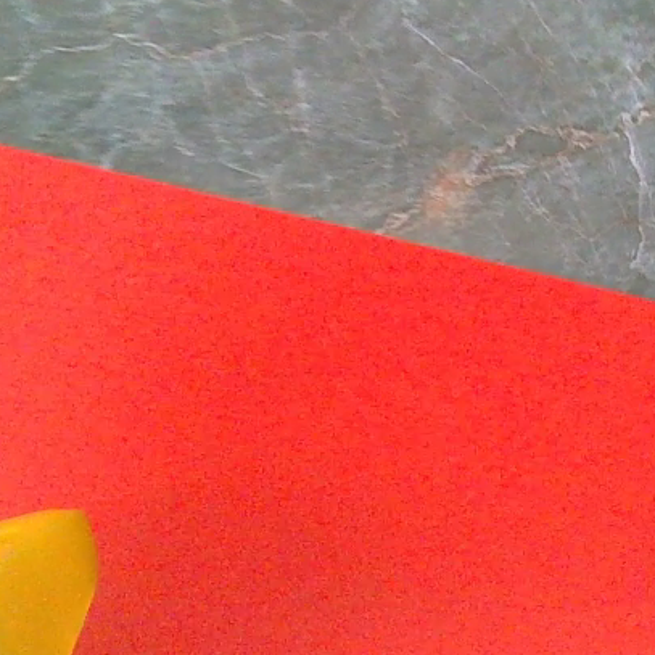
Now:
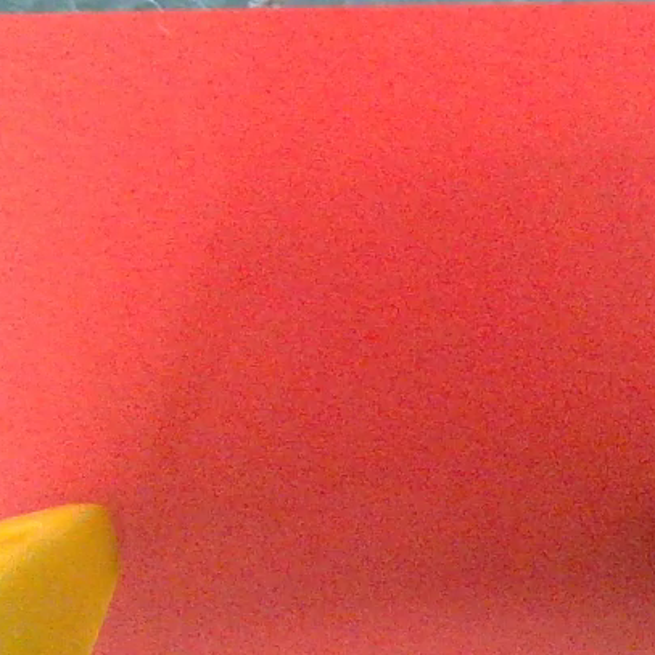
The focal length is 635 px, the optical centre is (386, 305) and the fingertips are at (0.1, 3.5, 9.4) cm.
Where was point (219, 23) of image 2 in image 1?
[356, 237]
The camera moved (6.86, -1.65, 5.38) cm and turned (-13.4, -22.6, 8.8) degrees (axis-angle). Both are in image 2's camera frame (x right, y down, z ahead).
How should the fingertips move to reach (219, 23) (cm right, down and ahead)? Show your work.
Same point in image 1: (356, 237)
Lens distortion: small
With the camera's turn undone = (356, 237) rotated by (13.4, 22.6, -8.8) degrees = (597, 55)
Parallax in x = 597 − 219 = 378 px
Pixels from centre = 597 − 386 = 211 px
Depth = (focal length × move right − pixels from centre × move ahead) ÷ parallax = (635 × 6.86 − 211 × 5.38) ÷ 378 = (4356.1 − 1135.18) ÷ 378 = 3220.92 ÷ 378 = 8.5 cm
Right of the camera = (x − centre x) × depth ÷ focal length = (219 − 386) × 8.5 ÷ 635 = -2.2 cm
Down from the camera = (y − centre y) × depth ÷ focal length = (23 − 305) × 8.5 ÷ 635 = -3.8 cm
From the fingertips = (right, down, depth) − fingertips = (-2.2, -3.8, 8.5) − (0.1, 3.5, 9.4) = (-2.3, -7.3, -0.9) cm
Would closing now pinch that exact spot? no
